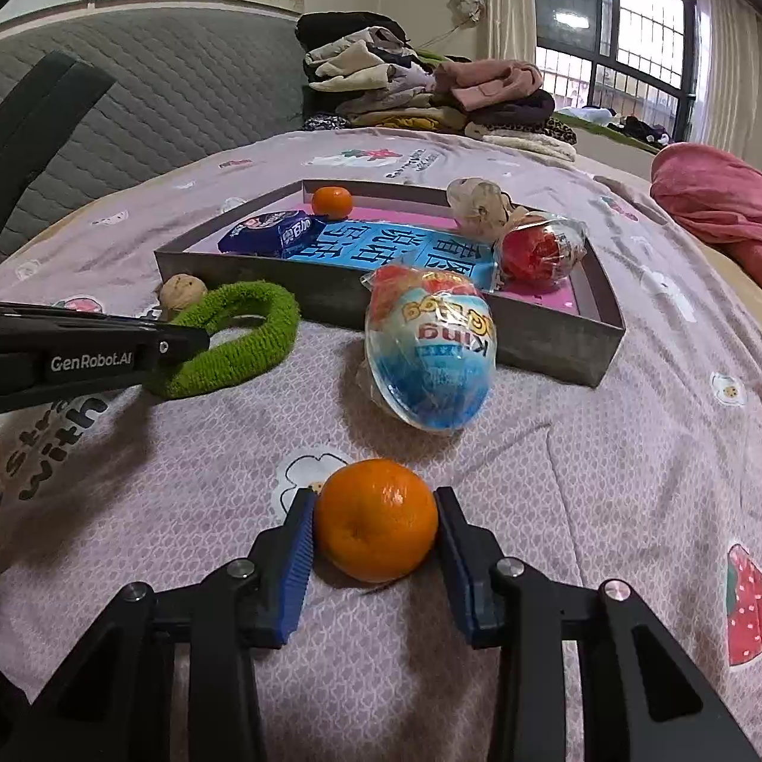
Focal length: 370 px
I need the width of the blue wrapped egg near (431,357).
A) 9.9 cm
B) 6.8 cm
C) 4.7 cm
C

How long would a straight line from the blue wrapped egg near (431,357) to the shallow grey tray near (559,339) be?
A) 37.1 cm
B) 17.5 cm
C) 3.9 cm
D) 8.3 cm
D

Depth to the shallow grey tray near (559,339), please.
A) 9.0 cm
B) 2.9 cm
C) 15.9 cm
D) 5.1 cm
C

